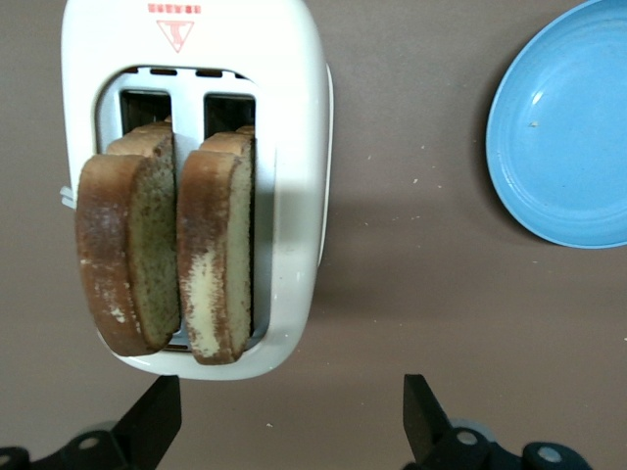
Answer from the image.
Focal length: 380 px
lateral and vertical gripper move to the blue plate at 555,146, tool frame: Right: 21.5 cm and up: 12.8 cm
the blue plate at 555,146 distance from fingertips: 30.3 cm
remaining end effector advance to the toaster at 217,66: 2.2 cm
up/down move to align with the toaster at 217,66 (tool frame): Up: 14.1 cm
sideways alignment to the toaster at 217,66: Left: 3.6 cm
